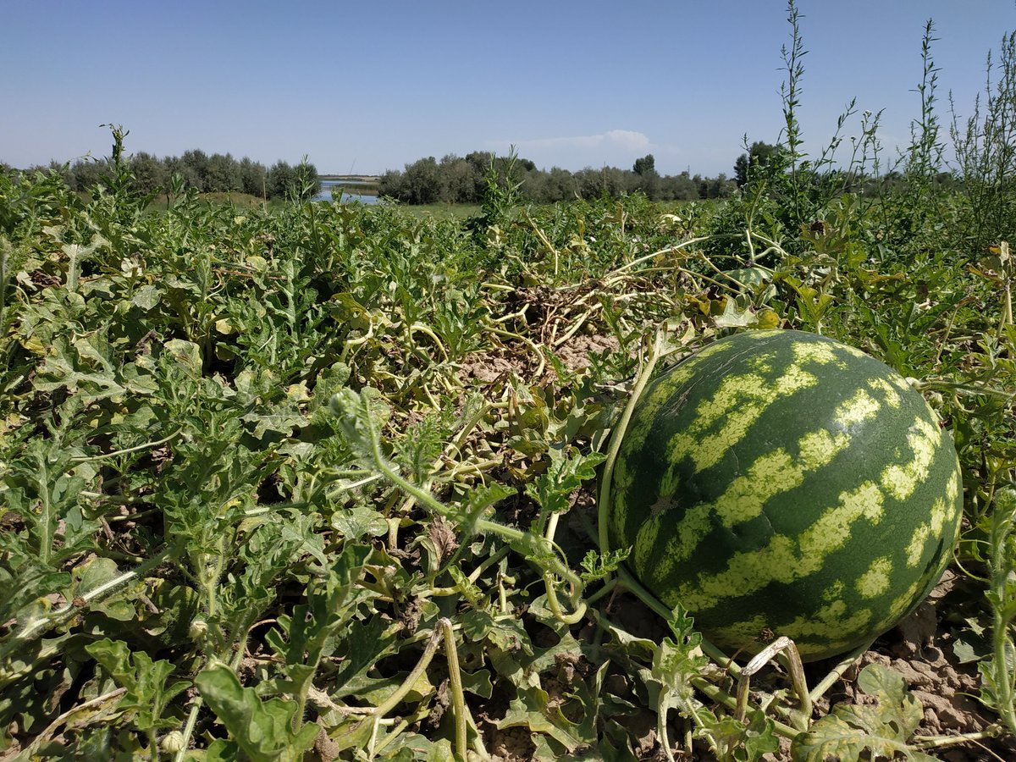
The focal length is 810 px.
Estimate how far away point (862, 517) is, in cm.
56.4
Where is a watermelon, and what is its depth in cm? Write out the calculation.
Location: (786, 492)
Edges: (618, 455), (956, 532)
Size in pixels = sqrt((956 - 618)**2 + (532 - 455)**2) = 347 px
Physical size ~ 25.0 cm
Distance from the camera = focal length * physical size / size in pixels = 810 * 25.0 / 347 = 58.4 cm
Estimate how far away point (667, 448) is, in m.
0.602
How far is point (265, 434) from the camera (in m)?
0.652
